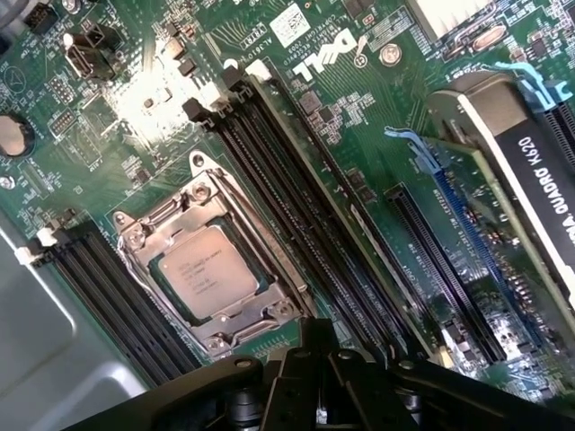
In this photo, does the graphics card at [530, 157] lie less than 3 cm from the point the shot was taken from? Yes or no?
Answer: No.
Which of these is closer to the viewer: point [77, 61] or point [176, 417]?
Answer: point [176, 417]
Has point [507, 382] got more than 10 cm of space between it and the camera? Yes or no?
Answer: Yes.
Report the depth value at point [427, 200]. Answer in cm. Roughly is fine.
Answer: 15
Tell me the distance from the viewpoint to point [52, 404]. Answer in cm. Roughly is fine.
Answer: 17
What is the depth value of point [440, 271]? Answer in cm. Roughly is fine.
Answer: 15
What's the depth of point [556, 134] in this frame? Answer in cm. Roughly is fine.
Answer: 12
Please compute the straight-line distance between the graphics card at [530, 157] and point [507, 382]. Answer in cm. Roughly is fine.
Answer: 14
